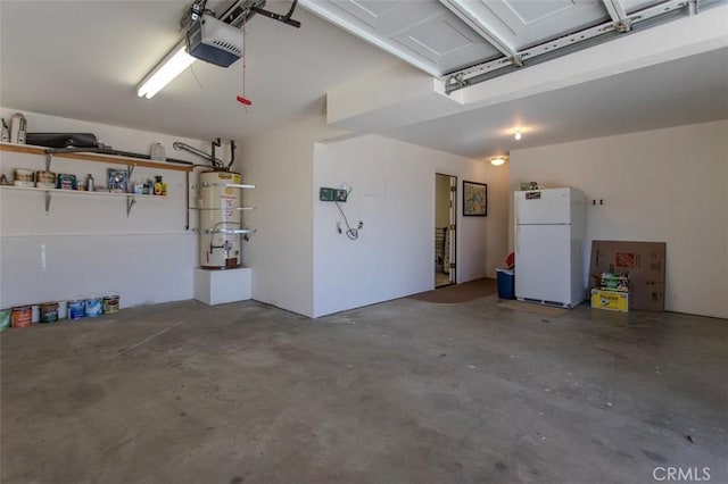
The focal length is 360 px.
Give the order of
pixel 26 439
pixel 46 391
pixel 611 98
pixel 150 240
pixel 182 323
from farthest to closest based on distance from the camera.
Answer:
pixel 150 240 → pixel 182 323 → pixel 611 98 → pixel 46 391 → pixel 26 439

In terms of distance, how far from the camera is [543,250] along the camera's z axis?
17.1ft

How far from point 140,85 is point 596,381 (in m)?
4.74

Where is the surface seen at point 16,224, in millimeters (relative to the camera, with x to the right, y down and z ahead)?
(-4243, -215, 4398)

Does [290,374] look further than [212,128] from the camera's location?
No

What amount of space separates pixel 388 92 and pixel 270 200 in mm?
2725

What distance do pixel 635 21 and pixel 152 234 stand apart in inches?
233

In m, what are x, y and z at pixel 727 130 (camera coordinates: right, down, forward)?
(4.48, -1.38, 4.44)

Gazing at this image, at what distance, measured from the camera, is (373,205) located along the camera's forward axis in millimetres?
5273

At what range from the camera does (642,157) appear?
16.6 feet

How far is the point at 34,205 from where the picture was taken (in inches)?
177

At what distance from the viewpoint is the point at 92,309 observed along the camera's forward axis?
4.67m

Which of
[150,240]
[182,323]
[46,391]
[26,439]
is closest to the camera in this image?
[26,439]

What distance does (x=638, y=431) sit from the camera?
2082mm

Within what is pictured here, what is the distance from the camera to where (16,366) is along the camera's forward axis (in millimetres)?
3023

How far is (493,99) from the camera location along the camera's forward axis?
3.00 m

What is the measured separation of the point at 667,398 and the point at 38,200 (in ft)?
22.0

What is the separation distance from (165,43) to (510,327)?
4269mm

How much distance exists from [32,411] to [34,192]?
3426 millimetres

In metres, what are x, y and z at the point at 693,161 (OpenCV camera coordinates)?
(4.28, -1.04, 4.68)

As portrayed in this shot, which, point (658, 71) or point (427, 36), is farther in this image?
point (658, 71)

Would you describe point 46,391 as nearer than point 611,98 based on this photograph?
Yes

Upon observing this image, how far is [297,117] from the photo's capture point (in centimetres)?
452
